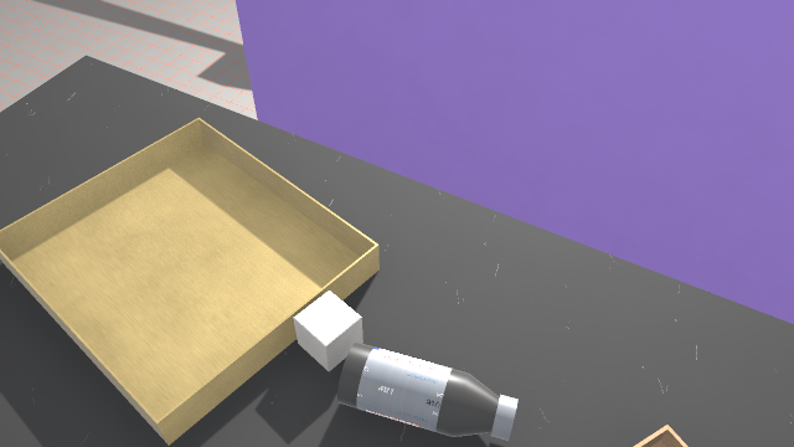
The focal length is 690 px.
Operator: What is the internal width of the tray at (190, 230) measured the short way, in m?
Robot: 0.22 meters
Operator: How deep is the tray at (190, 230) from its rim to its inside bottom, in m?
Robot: 0.03 meters
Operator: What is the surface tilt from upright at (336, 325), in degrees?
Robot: 89 degrees
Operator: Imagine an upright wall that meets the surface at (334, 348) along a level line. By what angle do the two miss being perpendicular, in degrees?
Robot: 89 degrees
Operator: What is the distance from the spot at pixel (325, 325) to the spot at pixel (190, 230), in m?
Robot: 0.19 meters
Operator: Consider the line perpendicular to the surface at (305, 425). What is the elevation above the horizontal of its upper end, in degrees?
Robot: 90 degrees
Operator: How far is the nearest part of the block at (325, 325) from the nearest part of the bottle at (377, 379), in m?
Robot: 0.01 meters
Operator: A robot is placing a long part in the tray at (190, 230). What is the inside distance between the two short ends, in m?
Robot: 0.25 meters
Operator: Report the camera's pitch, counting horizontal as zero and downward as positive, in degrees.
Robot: 47 degrees
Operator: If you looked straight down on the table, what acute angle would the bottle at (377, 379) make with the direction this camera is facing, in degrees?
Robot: 72 degrees
